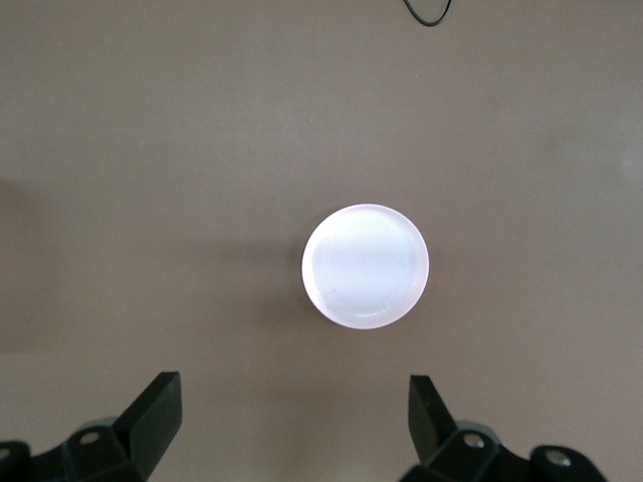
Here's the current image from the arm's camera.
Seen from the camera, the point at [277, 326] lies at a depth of 23.2 inches.
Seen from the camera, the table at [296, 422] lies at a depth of 24.1 inches.
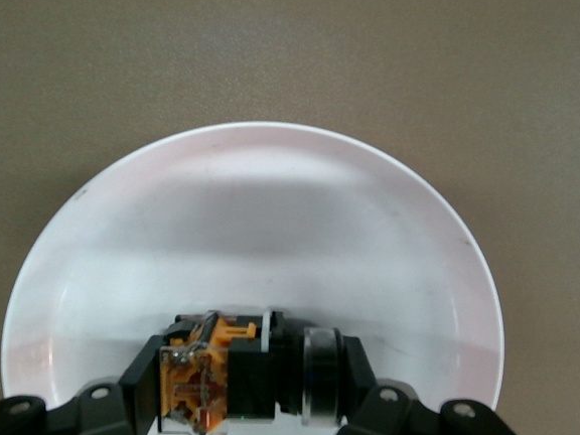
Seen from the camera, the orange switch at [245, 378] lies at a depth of 5.3 inches.
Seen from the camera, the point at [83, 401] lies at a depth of 4.3 inches.
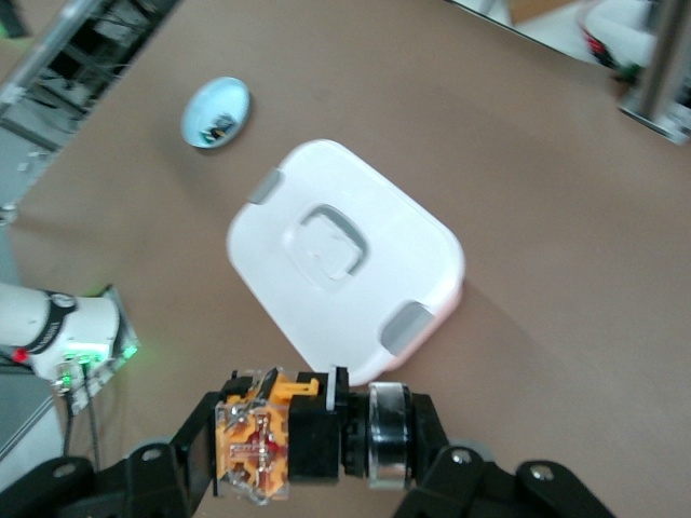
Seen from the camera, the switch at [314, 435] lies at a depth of 5.2 inches.
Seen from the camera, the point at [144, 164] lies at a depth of 41.7 inches.
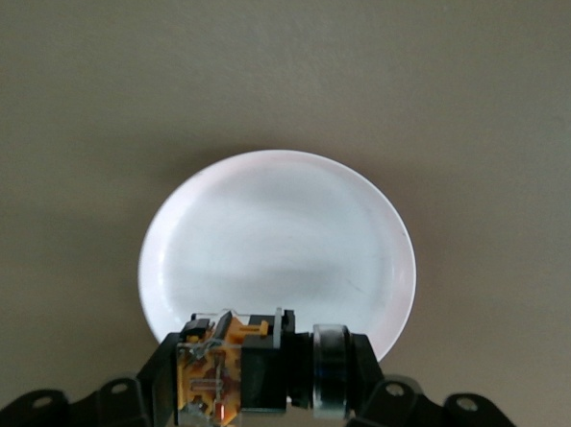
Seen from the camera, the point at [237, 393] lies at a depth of 5.3 inches.
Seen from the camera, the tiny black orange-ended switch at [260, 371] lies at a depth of 5.2 inches.
